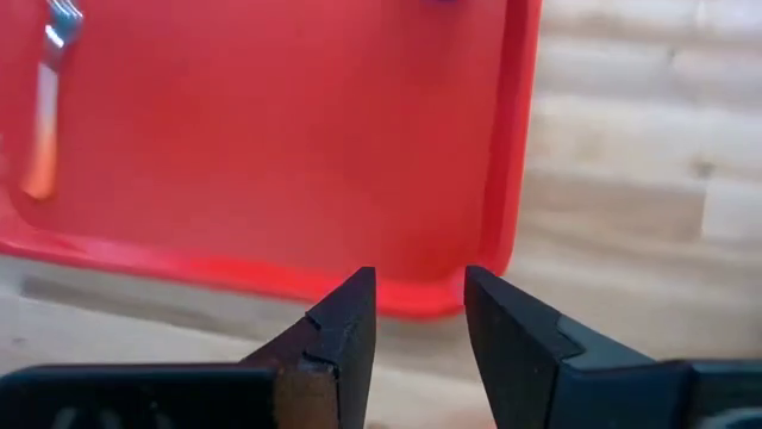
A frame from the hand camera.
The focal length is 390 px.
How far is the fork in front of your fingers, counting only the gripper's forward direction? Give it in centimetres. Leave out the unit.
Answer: 28.0
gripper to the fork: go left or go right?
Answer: left
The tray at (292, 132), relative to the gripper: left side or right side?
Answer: left
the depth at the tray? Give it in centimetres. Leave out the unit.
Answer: 31.1
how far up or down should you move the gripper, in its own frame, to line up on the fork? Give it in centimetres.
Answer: up: 9.7
